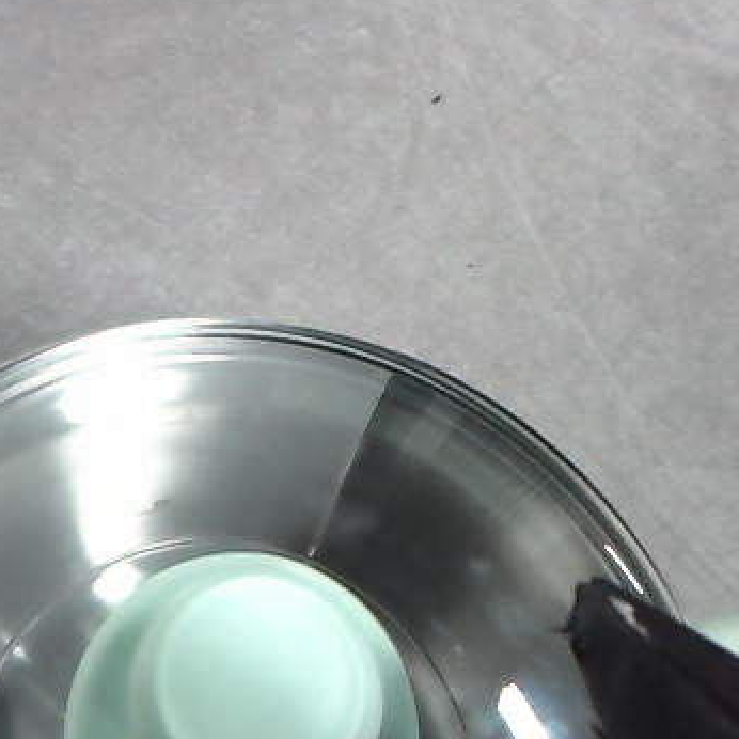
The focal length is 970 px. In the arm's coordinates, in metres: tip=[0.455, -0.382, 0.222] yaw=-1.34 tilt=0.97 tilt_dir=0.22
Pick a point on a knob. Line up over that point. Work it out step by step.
Knob: pixel (246, 688)
Where the gripper would land: (250, 614)
Offset right in the picture ~ -0.001 m
Offset up in the picture ~ -0.011 m
Picture right, in the arm's axes = (cos(yaw), sin(yaw)) = (cos(-1.34), sin(-1.34)) = (0.229, -0.973)
Picture up, in the arm's axes = (-sin(yaw), cos(yaw)) = (0.973, 0.229)
Move = offset right * picture right + offset up * picture up = -0.001 * (0.229, -0.973) + (-0.011) * (0.973, 0.229) = (-0.011, -0.002) m
New position = tip + move = (0.455, -0.382) + (-0.011, -0.002) = (0.444, -0.384) m
Distance to move = sqrt((-0.011)**2 + (-0.002)**2) = 0.011 m
Lined up to begin with (within 0.02 m)? 0.011 < 0.02, so yes
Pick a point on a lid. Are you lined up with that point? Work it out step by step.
Lid: pixel (186, 511)
Where the gripper would land: (250, 614)
Offset right in the picture ~ -0.013 m
Offset up in the picture ~ 0.050 m
Picture right, in the arm's axes = (cos(yaw), sin(yaw)) = (cos(-1.34), sin(-1.34)) = (0.229, -0.973)
Picture up, in the arm's axes = (-sin(yaw), cos(yaw)) = (0.973, 0.229)
Move = offset right * picture right + offset up * picture up = -0.013 * (0.229, -0.973) + 0.050 * (0.973, 0.229) = (0.046, 0.024) m
New position = tip + move = (0.455, -0.382) + (0.046, 0.024) = (0.501, -0.358) m
Distance to move = sqrt(0.046**2 + 0.024**2) = 0.052 m
Lined up (within 0.02 m)? 0.052 >= 0.02, so no
